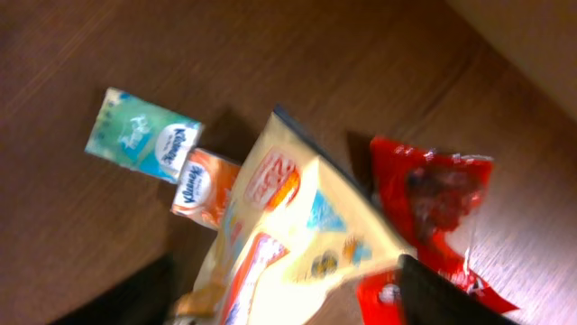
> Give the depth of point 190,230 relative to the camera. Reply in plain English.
Close to 0.250 m.
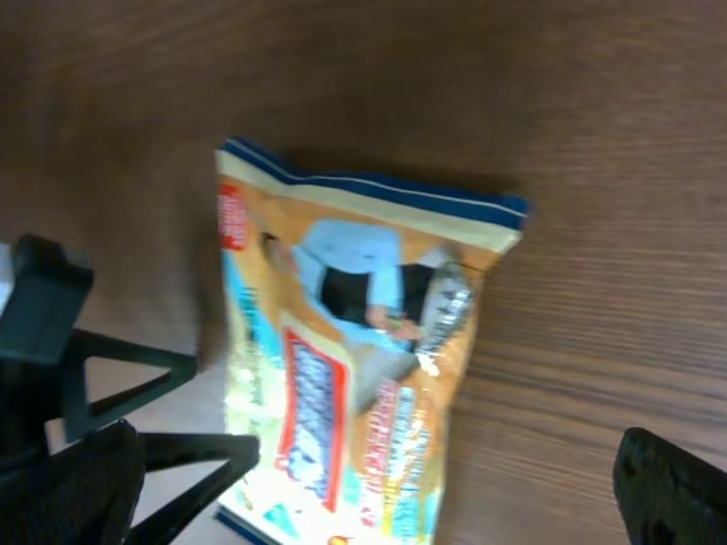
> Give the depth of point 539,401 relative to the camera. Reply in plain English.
Close to 0.191 m.
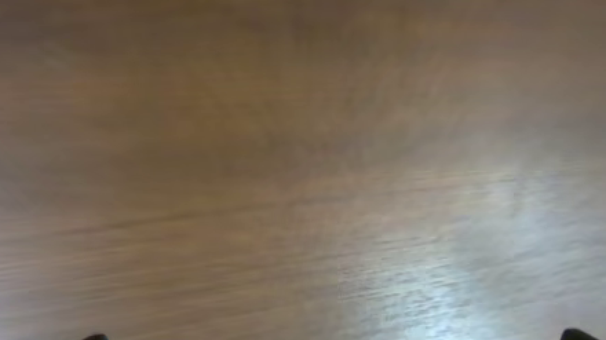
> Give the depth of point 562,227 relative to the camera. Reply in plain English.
Close to 0.208 m.
